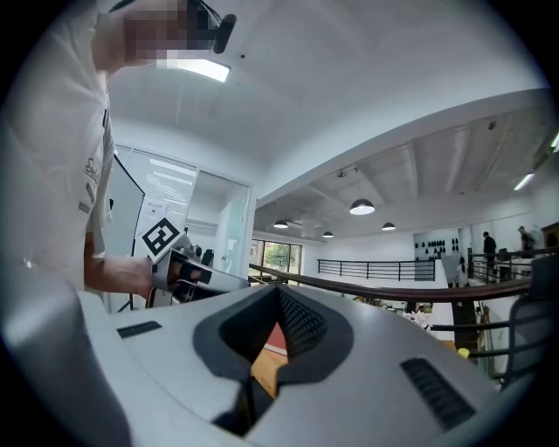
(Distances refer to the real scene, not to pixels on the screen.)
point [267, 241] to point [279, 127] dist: 16 ft
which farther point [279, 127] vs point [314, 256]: point [314, 256]
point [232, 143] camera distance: 7 ft
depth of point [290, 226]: 19 ft
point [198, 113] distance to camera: 6 ft
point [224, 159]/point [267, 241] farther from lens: point [267, 241]
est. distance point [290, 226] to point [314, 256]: 10 ft
